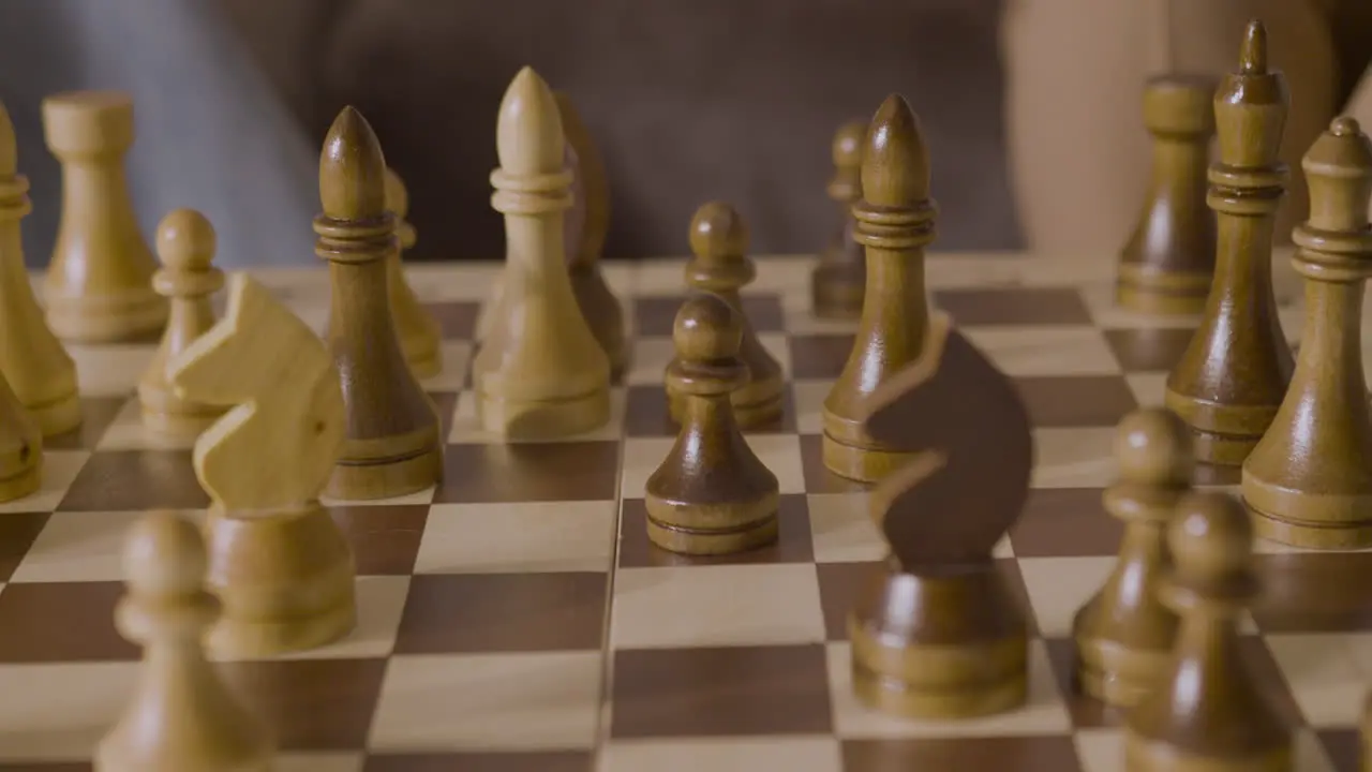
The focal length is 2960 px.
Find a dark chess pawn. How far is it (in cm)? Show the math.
Location: (709, 447)
Edge pixels: (705, 293), (714, 553)
Apparent span = √((714 - 705)² + (553 - 293)²) = 260 px
True span ≈ 4.4 cm
Distance = focal length · true span / apparent span = 2960 · 4.4 / 260 = 50.1 cm
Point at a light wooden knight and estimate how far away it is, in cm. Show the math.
Location: (269, 477)
Edge pixels: (248, 277), (288, 650)
Apparent span = √((288 - 248)² + (650 - 277)²) = 375 px
True span ≈ 5.9 cm
Distance = focal length · true span / apparent span = 2960 · 5.9 / 375 = 46.6 cm
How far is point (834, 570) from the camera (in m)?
0.495
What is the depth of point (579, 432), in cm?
56.8
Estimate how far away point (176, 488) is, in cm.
54.2
